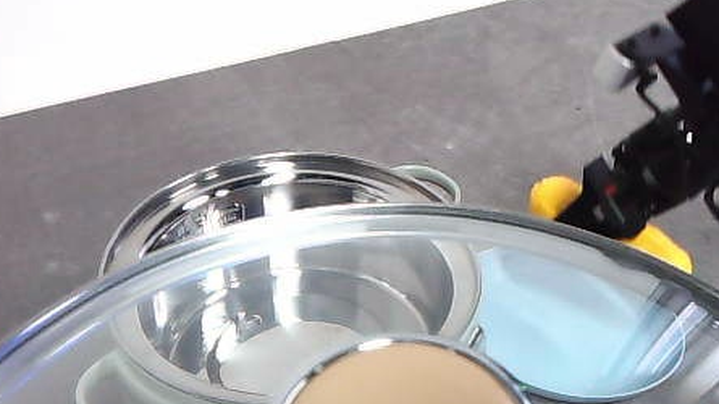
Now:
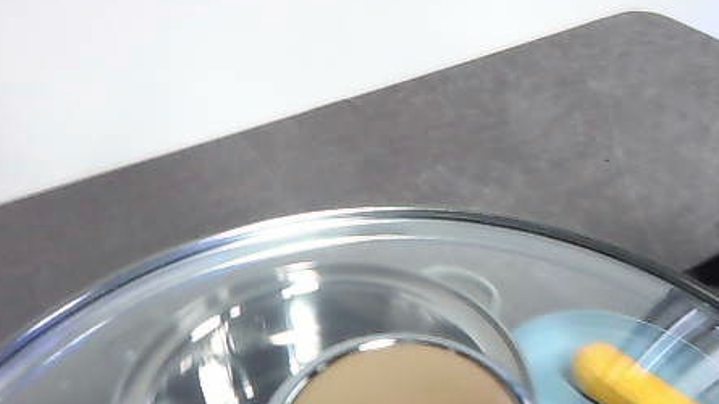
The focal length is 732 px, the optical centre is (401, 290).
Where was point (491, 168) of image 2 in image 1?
[469, 110]
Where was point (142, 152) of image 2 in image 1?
[137, 78]
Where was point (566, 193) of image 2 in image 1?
[537, 134]
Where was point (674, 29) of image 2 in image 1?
out of view
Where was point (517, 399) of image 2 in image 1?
on the gripper
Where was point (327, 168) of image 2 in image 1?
[313, 102]
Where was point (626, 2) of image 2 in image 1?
out of view
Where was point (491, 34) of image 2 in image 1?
out of view
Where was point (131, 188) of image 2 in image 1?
[125, 110]
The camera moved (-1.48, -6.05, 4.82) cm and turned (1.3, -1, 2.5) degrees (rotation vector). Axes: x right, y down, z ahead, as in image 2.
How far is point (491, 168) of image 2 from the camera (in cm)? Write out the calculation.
In image 1: (469, 110)
Lens distortion: small
Corrected for the turn = (469, 110) rotated by (-1.3, 1, -2.5) degrees = (474, 124)
Disparity in y = 124 - 168 = -44 px
Pixels from centre = 124 - 290 = -166 px
Depth = (focal length * move down - pixels from centre * move ahead) / disparity = (732 * (-6.05) - (-166) * 4.82) / (-44) = (-4428.6 - (-800.12)) / (-44) = -3628.48 / (-44) = 82.5 cm
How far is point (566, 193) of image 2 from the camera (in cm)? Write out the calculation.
In image 1: (537, 134)
Lens distortion: small
Corrected for the turn = (537, 134) rotated by (-1.3, 1, -2.5) degrees = (543, 145)
Disparity in y = 145 - 193 = -48 px
Pixels from centre = 145 - 290 = -145 px
Depth = (focal length * move down - pixels from centre * move ahead) / disparity = (732 * (-6.05) - (-145) * 4.82) / (-48) = (-4428.6 - (-698.9)) / (-48) = -3729.7 / (-48) = 77.7 cm
